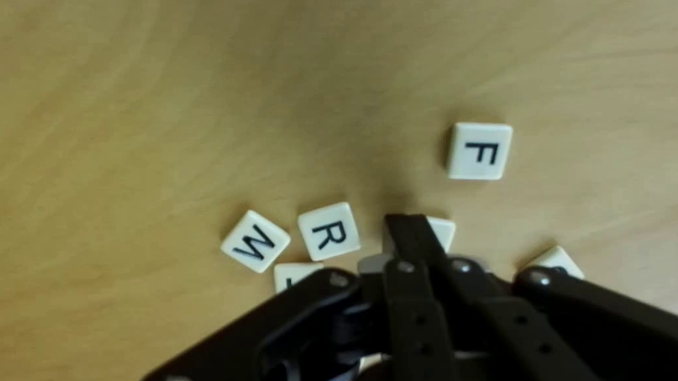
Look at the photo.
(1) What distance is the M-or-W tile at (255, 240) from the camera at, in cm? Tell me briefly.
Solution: The M-or-W tile at (255, 240) is at a depth of 16.6 cm.
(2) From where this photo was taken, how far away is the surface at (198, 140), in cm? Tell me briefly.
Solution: Along the camera's viewing axis, the surface at (198, 140) is 15.3 cm out.
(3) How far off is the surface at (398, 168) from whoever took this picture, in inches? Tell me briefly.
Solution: The surface at (398, 168) has a depth from the camera of 6.4 in.
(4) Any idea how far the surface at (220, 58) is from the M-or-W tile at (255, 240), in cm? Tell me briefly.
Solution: The distance from the surface at (220, 58) to the M-or-W tile at (255, 240) is 6.2 cm.
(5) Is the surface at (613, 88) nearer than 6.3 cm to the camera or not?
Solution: no
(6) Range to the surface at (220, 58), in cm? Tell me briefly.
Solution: The distance from the camera to the surface at (220, 58) is 14.2 cm.
